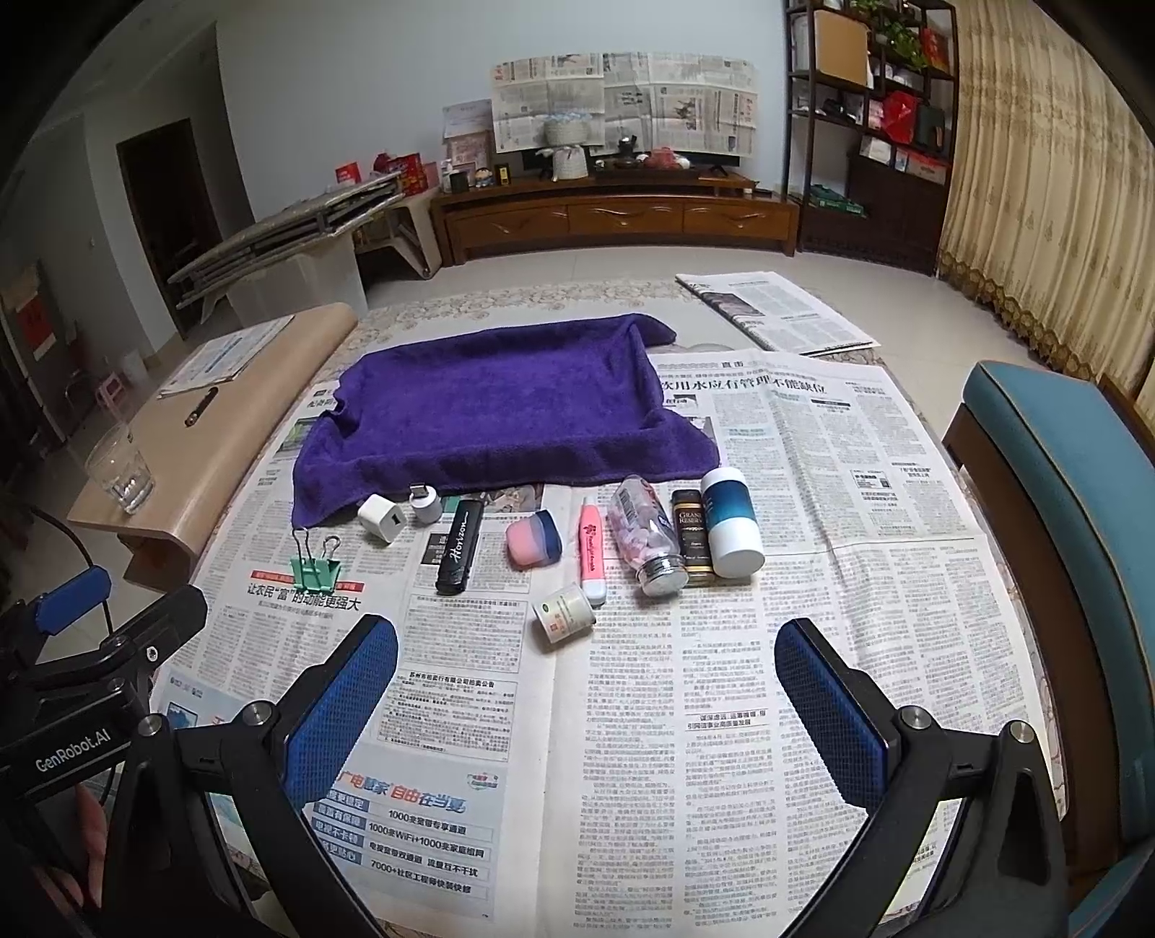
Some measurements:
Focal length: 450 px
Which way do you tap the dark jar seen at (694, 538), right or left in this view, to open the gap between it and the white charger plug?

right

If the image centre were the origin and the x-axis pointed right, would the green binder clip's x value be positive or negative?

negative

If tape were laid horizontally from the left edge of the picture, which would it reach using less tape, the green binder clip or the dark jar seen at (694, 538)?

the green binder clip

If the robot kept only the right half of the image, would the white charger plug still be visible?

no

